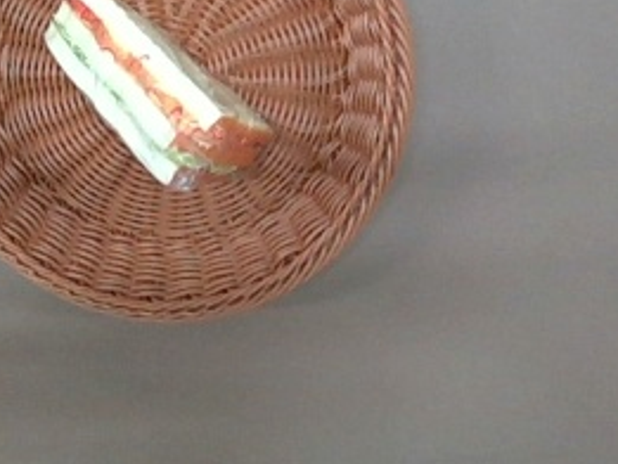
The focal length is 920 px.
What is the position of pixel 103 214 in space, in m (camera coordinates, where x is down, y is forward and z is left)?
(-0.012, 0.589, 0.133)

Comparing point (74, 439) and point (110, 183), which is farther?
point (74, 439)

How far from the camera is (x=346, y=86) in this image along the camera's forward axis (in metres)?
0.56

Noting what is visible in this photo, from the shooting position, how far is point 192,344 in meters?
0.63

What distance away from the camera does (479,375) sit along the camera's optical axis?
643 mm

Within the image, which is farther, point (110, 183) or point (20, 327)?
point (20, 327)

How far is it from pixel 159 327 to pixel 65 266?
0.09 m

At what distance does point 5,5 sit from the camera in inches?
21.64

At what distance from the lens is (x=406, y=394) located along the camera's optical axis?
2.120 ft

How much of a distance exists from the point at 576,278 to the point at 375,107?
193 mm

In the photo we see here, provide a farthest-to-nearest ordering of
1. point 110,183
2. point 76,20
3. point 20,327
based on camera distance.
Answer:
point 20,327
point 110,183
point 76,20

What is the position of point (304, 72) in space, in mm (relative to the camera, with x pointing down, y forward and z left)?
(-99, 566, 3)

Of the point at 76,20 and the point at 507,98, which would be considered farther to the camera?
the point at 507,98

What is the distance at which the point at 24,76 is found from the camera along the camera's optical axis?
565mm

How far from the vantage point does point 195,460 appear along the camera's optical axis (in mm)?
657

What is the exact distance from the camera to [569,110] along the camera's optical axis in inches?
23.28

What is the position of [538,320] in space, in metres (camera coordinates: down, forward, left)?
(0.060, 0.633, -0.155)

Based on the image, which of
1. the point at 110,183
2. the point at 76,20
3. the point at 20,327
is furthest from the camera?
the point at 20,327

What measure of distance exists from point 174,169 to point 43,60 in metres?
0.15

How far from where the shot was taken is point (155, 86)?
0.48 metres

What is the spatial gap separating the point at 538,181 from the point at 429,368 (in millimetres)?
148

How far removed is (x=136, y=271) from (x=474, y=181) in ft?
0.74

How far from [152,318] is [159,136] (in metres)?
0.14
